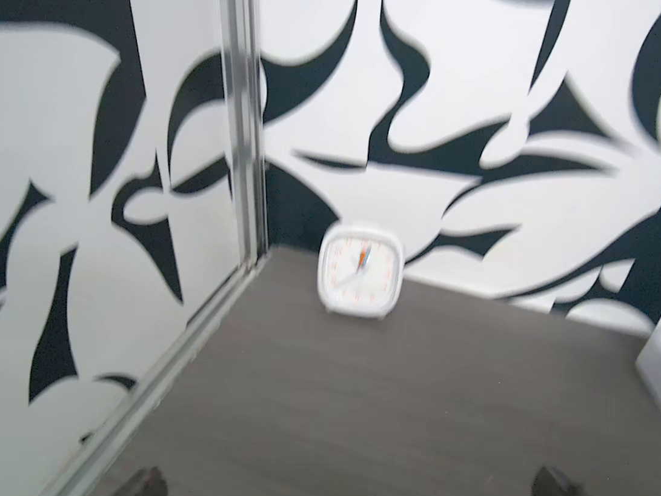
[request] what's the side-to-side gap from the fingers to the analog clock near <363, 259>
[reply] 2.7 centimetres to the right
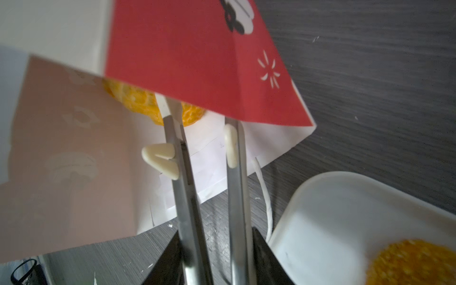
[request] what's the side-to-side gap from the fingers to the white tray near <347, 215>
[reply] 9.6 centimetres to the right
